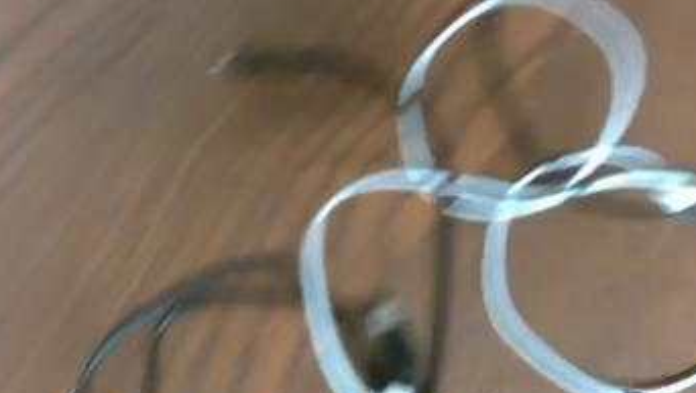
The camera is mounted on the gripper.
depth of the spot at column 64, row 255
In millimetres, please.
352
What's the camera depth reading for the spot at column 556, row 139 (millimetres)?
318
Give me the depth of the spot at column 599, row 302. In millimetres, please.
296
